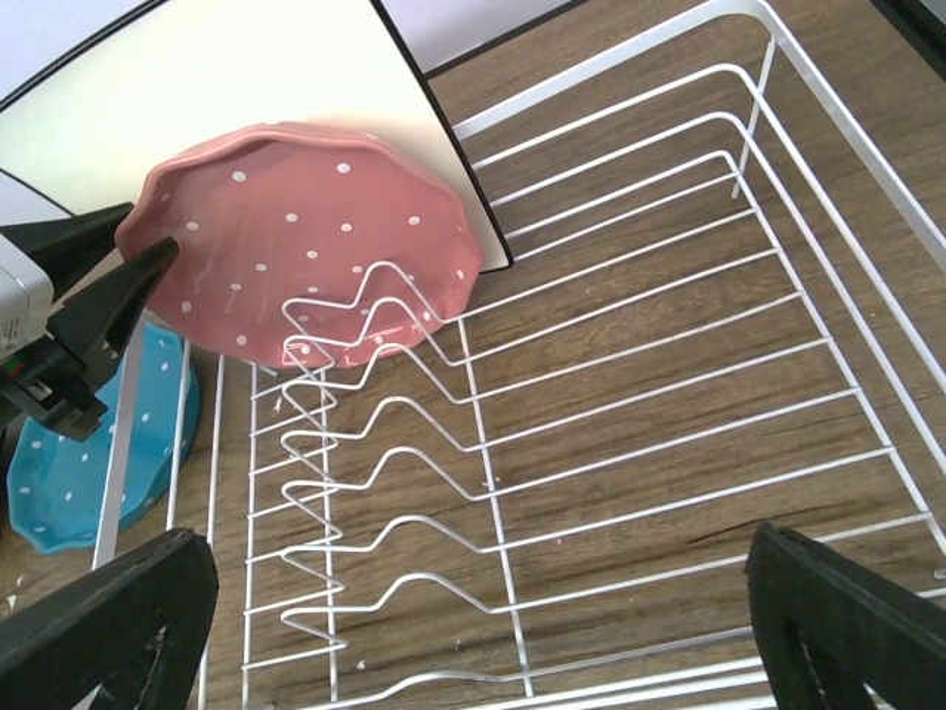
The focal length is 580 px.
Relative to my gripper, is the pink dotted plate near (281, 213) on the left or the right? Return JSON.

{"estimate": "left"}

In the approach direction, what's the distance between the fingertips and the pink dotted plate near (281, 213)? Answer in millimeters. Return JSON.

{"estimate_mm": 236}

